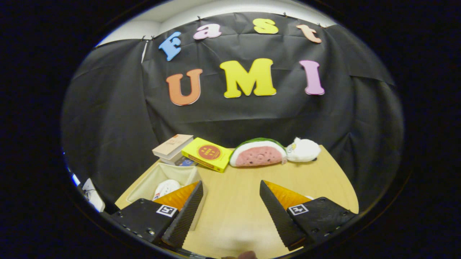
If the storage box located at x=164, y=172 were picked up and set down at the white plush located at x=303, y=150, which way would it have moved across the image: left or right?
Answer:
right
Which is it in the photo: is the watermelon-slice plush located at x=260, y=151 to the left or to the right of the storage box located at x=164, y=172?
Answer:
right
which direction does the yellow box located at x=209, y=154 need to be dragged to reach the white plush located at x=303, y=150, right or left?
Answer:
right
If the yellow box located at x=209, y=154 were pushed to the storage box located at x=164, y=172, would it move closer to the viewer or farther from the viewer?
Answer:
closer
